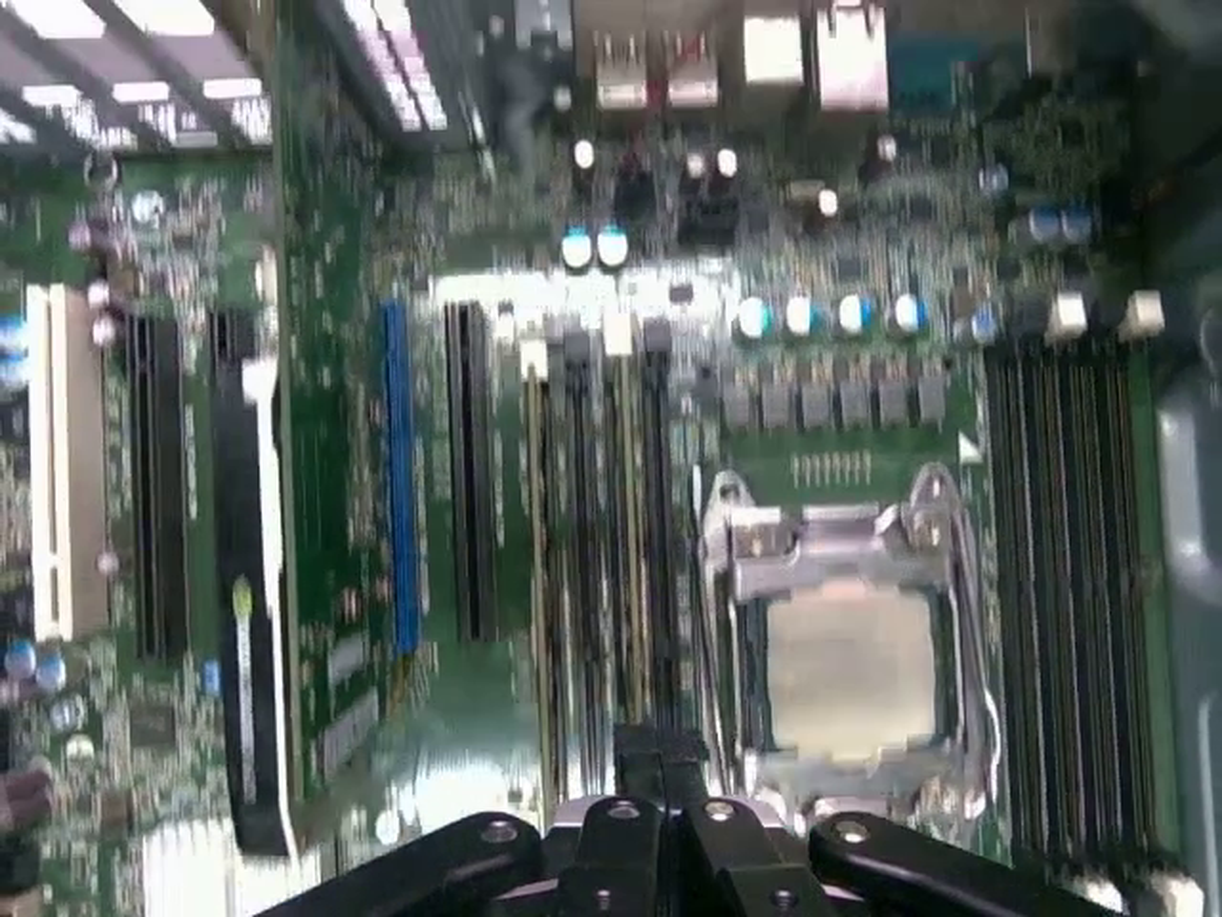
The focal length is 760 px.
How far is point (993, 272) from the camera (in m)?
0.206
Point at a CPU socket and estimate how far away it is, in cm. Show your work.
Pixel: (841, 660)
Edge pixels: (698, 661), (984, 650)
Apparent size = √((984 − 698)² + (661 − 650)²) = 286 px
Real size ≈ 7.6 cm
Distance = focal length × real size / apparent size = 760 × 7.6 / 286 = 20.2 cm
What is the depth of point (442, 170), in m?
0.204
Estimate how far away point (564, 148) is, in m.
0.204
